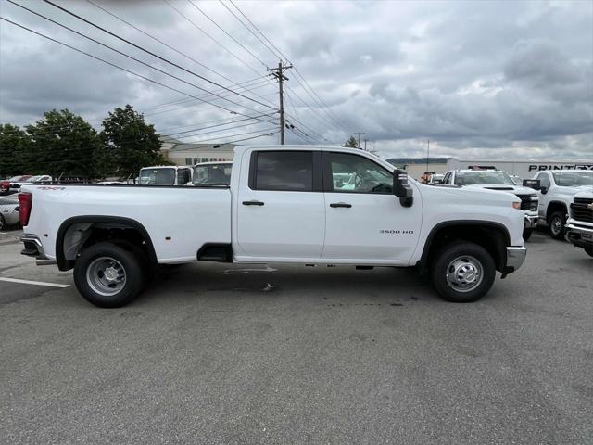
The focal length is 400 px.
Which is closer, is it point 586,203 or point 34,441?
point 34,441

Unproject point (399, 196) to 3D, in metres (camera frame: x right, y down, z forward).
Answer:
(1.21, -0.31, 4.75)

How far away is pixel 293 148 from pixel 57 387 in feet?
11.5

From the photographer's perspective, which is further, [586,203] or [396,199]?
[586,203]

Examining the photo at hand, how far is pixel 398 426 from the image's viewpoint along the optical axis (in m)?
2.70

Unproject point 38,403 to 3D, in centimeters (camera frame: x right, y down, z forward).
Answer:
(-189, 133, 297)

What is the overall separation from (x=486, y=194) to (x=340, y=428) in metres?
3.57

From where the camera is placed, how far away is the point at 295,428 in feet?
8.80

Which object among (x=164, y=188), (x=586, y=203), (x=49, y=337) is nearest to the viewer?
(x=49, y=337)

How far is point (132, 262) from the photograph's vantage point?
4.96 metres

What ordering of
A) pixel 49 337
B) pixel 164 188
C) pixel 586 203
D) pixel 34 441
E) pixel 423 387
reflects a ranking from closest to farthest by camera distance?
pixel 34 441, pixel 423 387, pixel 49 337, pixel 164 188, pixel 586 203

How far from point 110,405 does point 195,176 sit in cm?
1040

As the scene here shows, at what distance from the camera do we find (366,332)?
4262 millimetres

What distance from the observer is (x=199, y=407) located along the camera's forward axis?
115 inches

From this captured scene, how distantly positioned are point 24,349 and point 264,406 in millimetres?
2586

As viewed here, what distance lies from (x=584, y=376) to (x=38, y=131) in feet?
203

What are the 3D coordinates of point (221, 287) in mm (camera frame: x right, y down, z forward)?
(-1097, 961, 5949)

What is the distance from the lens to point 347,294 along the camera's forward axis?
5602 millimetres

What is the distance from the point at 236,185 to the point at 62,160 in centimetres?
5414

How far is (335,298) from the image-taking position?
5391 mm

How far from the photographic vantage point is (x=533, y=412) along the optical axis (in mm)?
2855

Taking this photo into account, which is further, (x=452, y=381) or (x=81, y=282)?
(x=81, y=282)

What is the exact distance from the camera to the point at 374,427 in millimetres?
2691
